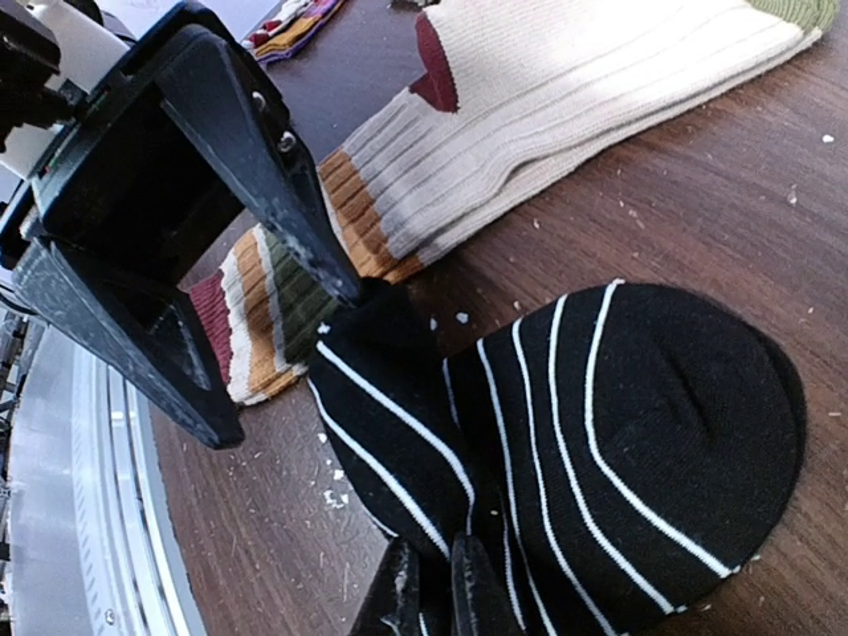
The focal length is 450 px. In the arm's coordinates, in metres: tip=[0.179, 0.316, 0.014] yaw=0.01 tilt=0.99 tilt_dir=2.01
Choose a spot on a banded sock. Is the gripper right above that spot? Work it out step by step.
Banded sock: pixel (614, 440)
Going straight down, the gripper lands at: (465, 552)
Error right in the picture: about 0.041 m
Error up in the picture: about 0.023 m
Picture right, in the arm's axes = (cos(yaw), sin(yaw)) = (cos(0.01), sin(0.01)) = (1.000, 0.010)
Picture up, in the arm's axes = (-sin(yaw), cos(yaw)) = (-0.010, 1.000)
Move = error right * picture right + error up * picture up = 0.041 * (1.000, 0.010) + 0.023 * (-0.010, 1.000) = (0.041, 0.023) m
New position = tip + move = (0.179, 0.316) + (0.041, 0.023) = (0.220, 0.339) m
Distance to move = sqrt(0.041^2 + 0.023^2) = 0.047 m
Lined up (within 0.02 m)? 0.047 >= 0.02, so no
